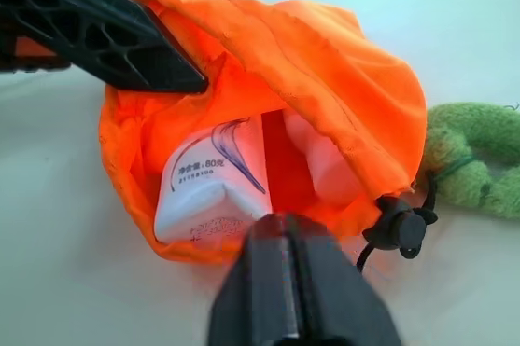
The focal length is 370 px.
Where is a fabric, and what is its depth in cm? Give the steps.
Location: (302, 56)
Opposite edges: (102, 116), (422, 149)
Apparent span = √((422 − 102)² + (149 − 116)²) = 322 px
Actual span ≈ 11.5 cm
Depth = focal length × actual span ÷ apparent span = 370 × 11.5 ÷ 322 = 13.2 cm
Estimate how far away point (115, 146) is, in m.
0.136
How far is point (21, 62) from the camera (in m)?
0.145
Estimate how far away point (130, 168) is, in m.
0.138
